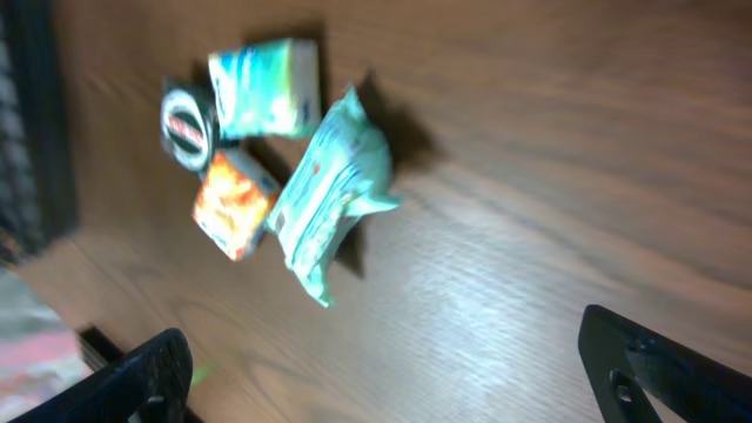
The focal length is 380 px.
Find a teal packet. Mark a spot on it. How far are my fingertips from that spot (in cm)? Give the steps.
Where the fingertips would meet: pixel (371, 349), depth ≈ 9.5 cm
Teal packet: pixel (335, 189), depth ≈ 20.6 cm
Forward = object depth − fingertip depth = 20.6 − 9.5 = 11.1 cm
Right of the fingertips ≈ -2.0 cm
Down from the fingertips ≈ -4.5 cm
Total distance = √(forward² + right² + down²) = √(11.1² + (-2.0)² + (-4.5)²) = 12.1 cm
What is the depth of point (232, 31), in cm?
27.1
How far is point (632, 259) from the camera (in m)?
0.17
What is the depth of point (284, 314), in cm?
32.3
